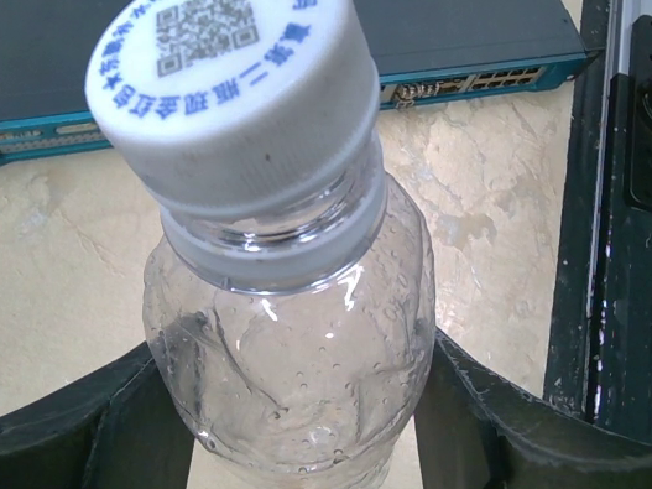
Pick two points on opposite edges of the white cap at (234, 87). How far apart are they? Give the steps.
Real size: about 2.7 cm
Edge pixels: (112, 143), (361, 29)
Size in the image = sqrt((361 - 112)^2 + (143 - 29)^2) = 274 px
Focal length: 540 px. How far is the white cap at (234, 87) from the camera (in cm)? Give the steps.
Depth = focal length * real size / size in the image = 540 * 2.7 / 274 = 5.3 cm
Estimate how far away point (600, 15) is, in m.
0.50
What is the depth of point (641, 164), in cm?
43.4
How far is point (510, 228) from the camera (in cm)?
40.2
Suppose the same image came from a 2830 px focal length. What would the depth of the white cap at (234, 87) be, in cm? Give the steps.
Depth = focal length * real size / size in the image = 2830 * 2.7 / 274 = 27.9 cm
